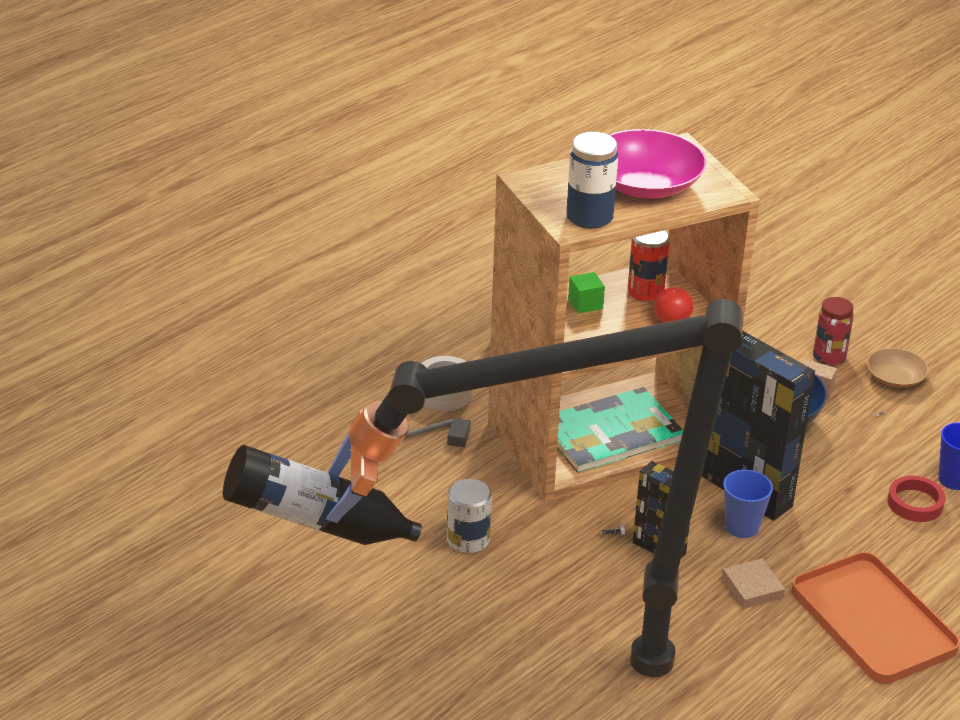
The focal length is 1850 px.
Operator: Looking at this photo, what's the depth of the pen near (429, 428)?
Robot: 3.41 metres
Operator: Looking at this photo, what's the depth of the jar near (833, 331)?
Robot: 3.56 metres
Operator: Looking at this photo, what's the depth of the box near (753, 583)?
Robot: 3.08 metres
Operator: Looking at this photo, what's the depth of the bowl near (656, 163)?
Robot: 3.15 metres
